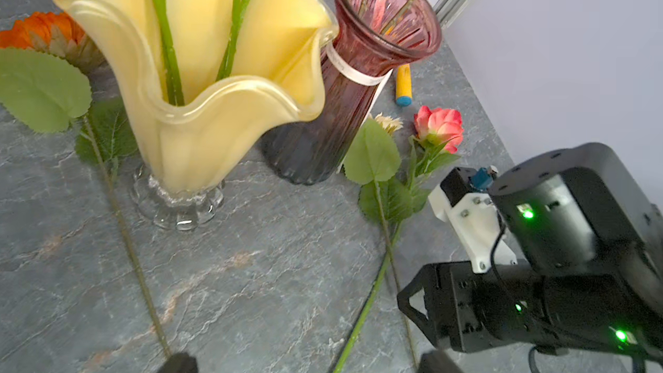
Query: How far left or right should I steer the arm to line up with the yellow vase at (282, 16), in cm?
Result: Left by 1.3 cm.
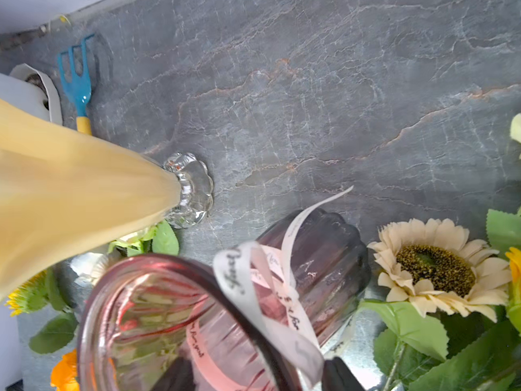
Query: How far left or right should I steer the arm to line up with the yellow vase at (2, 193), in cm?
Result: Left by 13.0 cm.
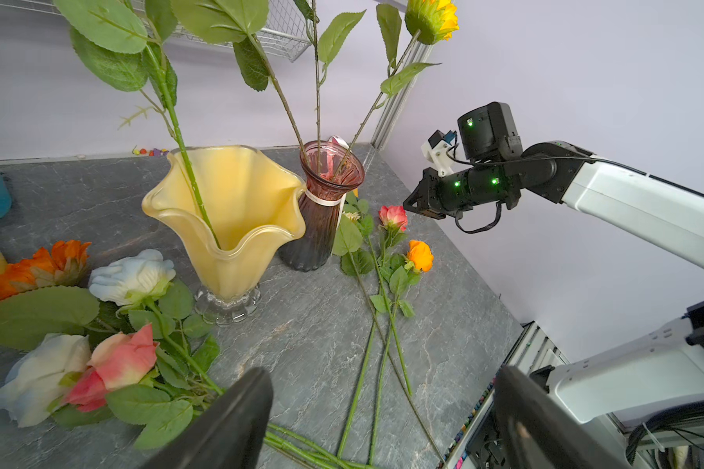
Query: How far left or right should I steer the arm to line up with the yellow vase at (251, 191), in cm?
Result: Left by 15.9 cm.
